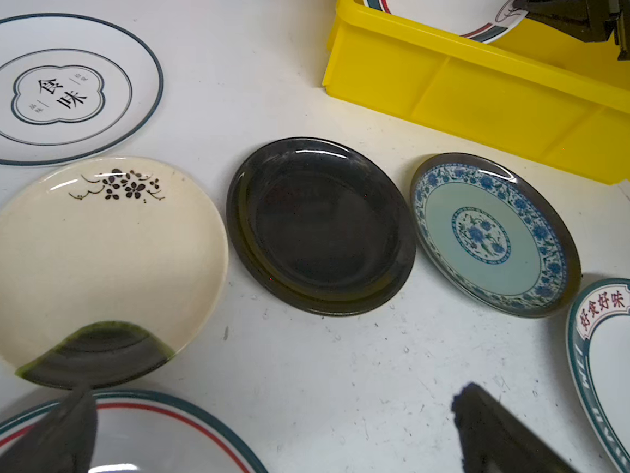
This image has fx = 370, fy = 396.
<question>If the gripper were to line up with the black plate @ column 319, row 223, would it shift left or right? Answer in a sentence.</question>
<answer>Pretty sure it's right.</answer>
